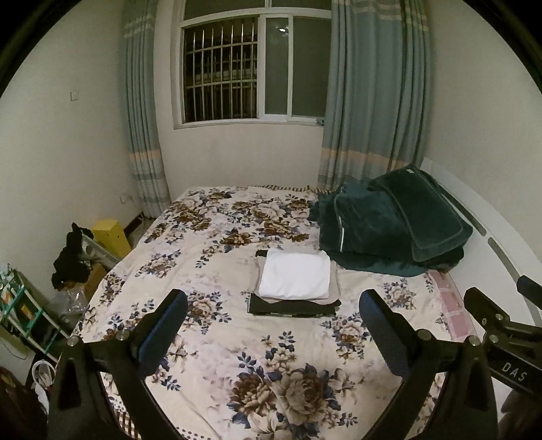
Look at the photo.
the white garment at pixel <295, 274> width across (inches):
9
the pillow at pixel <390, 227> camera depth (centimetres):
88
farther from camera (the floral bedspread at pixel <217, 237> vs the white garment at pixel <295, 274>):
floral bedspread
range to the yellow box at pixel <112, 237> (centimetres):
139
